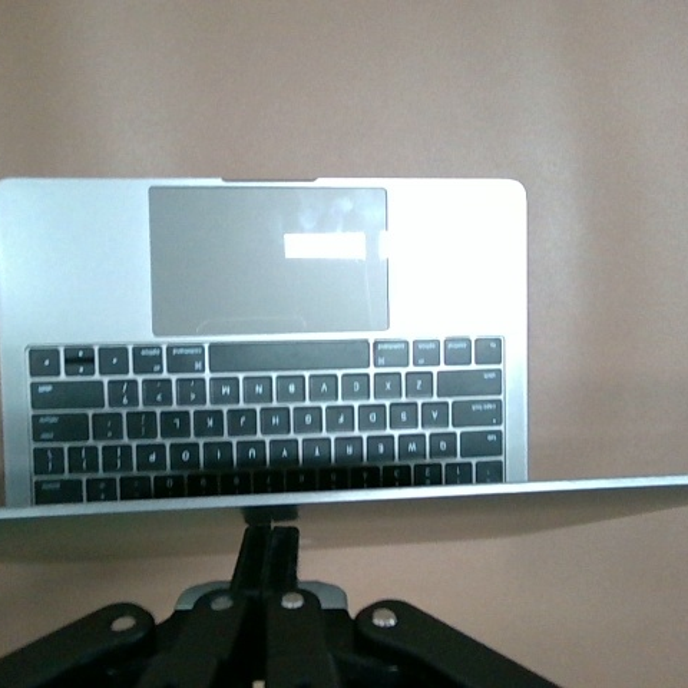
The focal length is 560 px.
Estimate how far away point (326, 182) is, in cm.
31.7
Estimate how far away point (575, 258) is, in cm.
33.8
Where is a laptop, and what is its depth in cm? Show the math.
Location: (214, 337)
Edges: (0, 342), (525, 342)
Apparent size = 525 - 0 = 525 px
Actual size: about 30.1 cm
Depth = focal length * actual size / apparent size = 560 * 30.1 / 525 = 32.1 cm
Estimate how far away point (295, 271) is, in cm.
31.7
